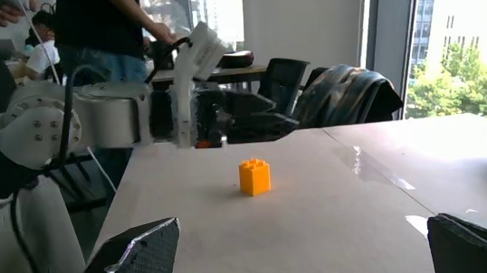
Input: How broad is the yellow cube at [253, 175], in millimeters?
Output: I'd estimate 42 millimeters.
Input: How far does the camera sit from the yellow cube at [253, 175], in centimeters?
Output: Close to 47.8 centimeters.
